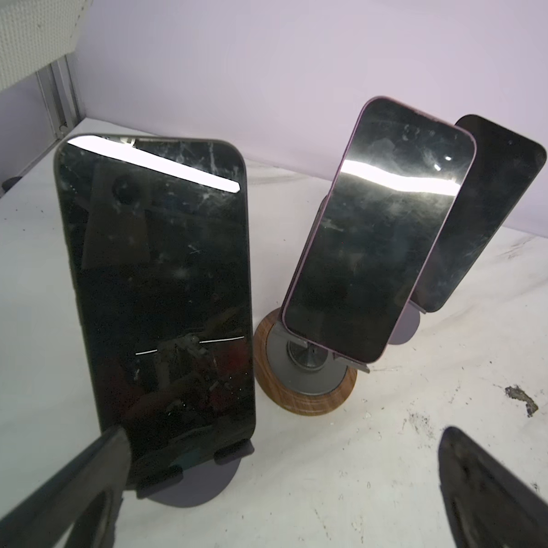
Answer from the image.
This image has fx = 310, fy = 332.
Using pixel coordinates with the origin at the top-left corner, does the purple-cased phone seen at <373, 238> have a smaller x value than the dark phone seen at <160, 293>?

no

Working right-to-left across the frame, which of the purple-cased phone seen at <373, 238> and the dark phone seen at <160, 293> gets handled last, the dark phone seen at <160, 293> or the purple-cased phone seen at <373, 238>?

the dark phone

